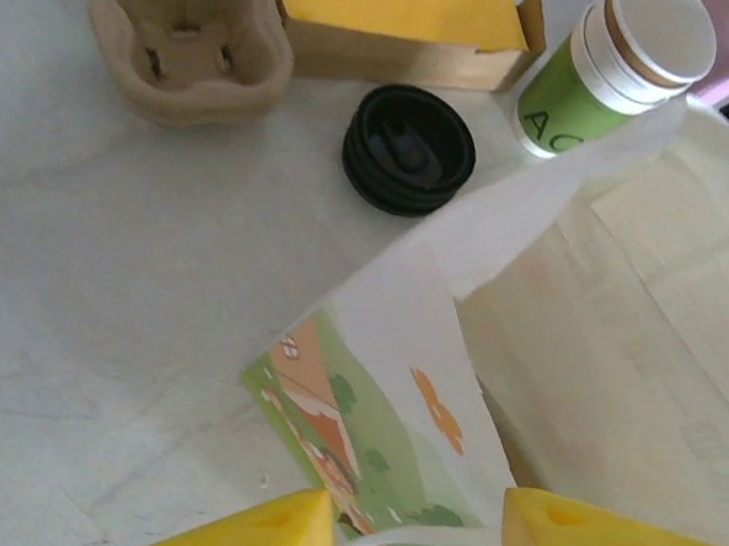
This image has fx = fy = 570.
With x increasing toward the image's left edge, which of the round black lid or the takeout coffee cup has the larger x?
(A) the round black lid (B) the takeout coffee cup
(A) the round black lid
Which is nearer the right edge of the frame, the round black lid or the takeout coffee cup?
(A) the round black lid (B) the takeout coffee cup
(B) the takeout coffee cup
